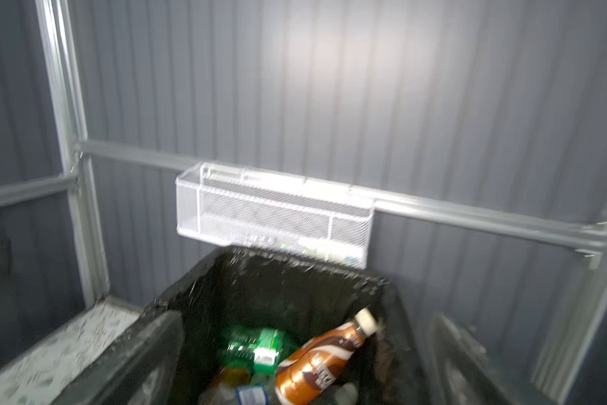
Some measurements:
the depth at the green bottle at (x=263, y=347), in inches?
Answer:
16.2 inches from the camera.
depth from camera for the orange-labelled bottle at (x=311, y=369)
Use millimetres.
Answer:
Estimated at 350 millimetres.
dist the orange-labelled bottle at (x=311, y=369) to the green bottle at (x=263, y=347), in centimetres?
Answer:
Around 9.7 centimetres, point to point.
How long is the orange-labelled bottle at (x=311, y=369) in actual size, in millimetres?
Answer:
I'd put the orange-labelled bottle at (x=311, y=369) at 167 millimetres.
